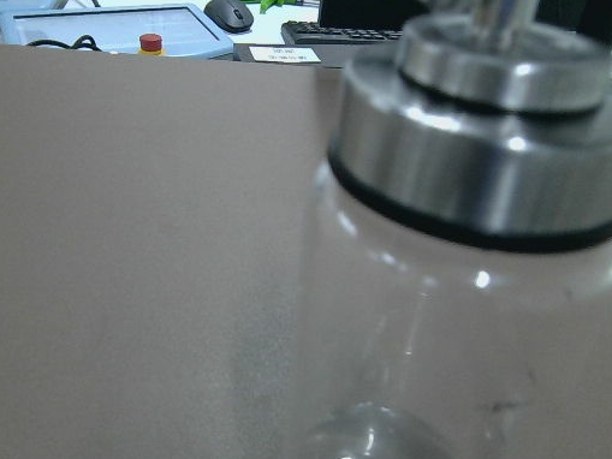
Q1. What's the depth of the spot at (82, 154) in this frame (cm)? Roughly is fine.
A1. 38

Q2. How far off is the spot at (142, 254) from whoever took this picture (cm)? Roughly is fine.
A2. 30

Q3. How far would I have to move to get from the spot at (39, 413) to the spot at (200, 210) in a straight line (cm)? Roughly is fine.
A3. 15

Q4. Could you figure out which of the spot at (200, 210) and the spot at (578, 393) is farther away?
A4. spot at (200, 210)

